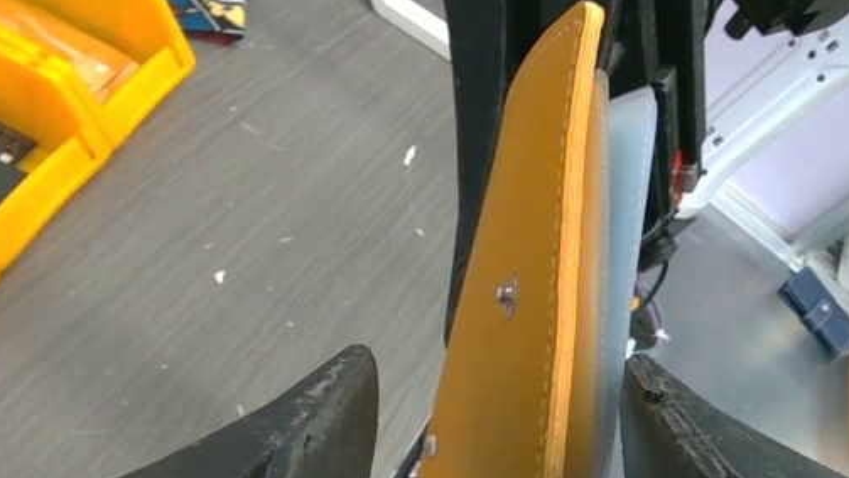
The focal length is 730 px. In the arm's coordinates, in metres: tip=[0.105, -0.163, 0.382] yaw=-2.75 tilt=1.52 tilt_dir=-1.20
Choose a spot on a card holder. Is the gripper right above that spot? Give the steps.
Card holder: pixel (534, 352)
Spot straight below the gripper: (493, 358)
Gap right in the image: about -0.004 m
Gap up in the image: about -0.011 m
Image right, in the arm's axes = (cos(yaw), sin(yaw)) = (cos(-2.75), sin(-2.75)) = (-0.924, -0.382)
Image up, in the arm's axes = (-sin(yaw), cos(yaw)) = (0.382, -0.924)
Move = gap right * image right + gap up * image up = -0.004 * (-0.924, -0.382) + (-0.011) * (0.382, -0.924) = (-0.001, 0.012) m
Goal = tip + move = (0.105, -0.163) + (-0.001, 0.012) = (0.104, -0.151) m
Length of the move = sqrt((-0.001)^2 + 0.012^2) = 0.012 m
Lined up (within 0.02 m)? 0.012 < 0.02, so yes
